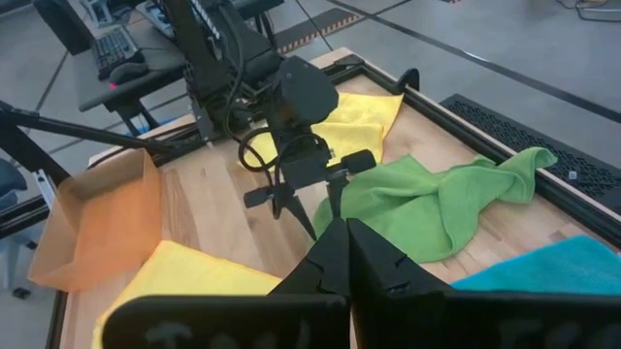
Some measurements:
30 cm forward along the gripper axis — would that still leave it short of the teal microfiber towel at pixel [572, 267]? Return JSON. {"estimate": false}
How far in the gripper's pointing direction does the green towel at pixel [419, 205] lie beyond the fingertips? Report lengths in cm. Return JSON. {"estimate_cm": 32.3}
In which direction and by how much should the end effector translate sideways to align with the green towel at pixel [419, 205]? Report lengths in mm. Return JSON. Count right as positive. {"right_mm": 147}
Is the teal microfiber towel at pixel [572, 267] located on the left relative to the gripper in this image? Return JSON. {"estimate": false}
